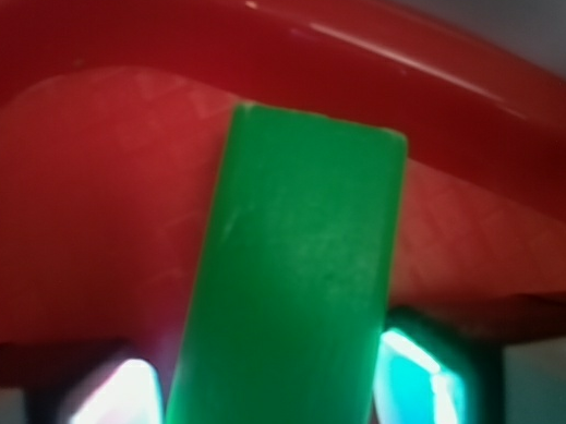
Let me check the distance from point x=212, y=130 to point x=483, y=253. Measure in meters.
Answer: 0.07
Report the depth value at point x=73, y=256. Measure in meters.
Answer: 0.08
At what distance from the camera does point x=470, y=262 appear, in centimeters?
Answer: 9
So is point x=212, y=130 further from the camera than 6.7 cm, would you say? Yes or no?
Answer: Yes
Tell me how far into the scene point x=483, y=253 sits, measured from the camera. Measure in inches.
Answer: 4
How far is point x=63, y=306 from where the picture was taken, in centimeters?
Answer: 8
